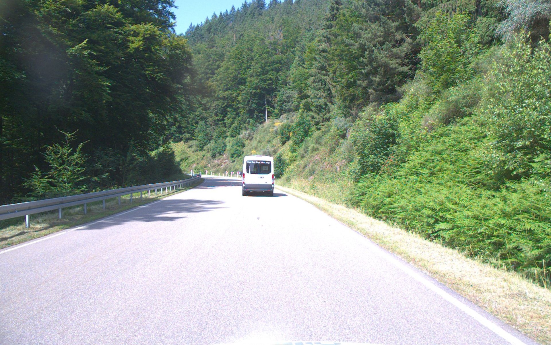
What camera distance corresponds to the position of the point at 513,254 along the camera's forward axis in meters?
8.95

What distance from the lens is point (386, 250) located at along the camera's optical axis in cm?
933

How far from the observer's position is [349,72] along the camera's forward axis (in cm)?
5485

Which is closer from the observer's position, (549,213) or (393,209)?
(549,213)

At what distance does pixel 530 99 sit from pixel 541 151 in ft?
4.04

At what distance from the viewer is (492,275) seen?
23.1 ft

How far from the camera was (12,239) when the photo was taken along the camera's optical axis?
33.6ft

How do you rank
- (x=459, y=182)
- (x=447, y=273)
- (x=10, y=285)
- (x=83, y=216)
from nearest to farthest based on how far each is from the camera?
(x=10, y=285) < (x=447, y=273) < (x=459, y=182) < (x=83, y=216)

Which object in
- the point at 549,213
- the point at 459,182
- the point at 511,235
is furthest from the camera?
the point at 459,182

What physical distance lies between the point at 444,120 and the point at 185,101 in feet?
103

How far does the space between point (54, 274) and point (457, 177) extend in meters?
13.0

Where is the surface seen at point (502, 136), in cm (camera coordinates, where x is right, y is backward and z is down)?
(595, -1239, -85)

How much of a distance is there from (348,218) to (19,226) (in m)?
9.76

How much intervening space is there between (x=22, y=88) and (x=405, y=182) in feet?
100

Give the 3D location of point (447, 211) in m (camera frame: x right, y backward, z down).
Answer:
(4.56, -12.63, 1.09)

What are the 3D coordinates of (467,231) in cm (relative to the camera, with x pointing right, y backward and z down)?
(423, -1045, 134)

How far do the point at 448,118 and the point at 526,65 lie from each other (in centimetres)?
1015

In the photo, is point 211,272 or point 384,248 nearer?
point 211,272

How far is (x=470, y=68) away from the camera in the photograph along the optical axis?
30862 mm

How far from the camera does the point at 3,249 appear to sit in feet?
30.8

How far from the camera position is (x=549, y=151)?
1131 cm

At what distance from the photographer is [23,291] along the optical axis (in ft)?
19.6

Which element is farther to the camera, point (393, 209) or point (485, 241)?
point (393, 209)
